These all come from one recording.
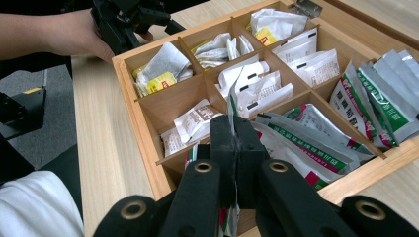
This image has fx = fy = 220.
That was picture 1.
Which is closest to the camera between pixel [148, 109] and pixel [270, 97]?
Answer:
pixel [270, 97]
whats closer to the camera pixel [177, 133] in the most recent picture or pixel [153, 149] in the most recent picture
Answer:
pixel [153, 149] in the most recent picture
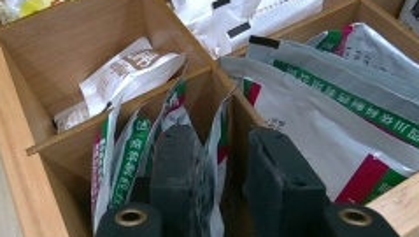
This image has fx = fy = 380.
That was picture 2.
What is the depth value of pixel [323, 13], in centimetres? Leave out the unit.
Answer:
15.3
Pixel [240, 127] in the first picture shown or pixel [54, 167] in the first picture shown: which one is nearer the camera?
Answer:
pixel [240, 127] in the first picture shown
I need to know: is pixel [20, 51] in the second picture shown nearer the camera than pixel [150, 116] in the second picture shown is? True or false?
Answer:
False.
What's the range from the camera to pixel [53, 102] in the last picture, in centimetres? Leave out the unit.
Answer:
20.0
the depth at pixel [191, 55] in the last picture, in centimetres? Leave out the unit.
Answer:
15.0
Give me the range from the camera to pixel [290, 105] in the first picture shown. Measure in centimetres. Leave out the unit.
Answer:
17.8
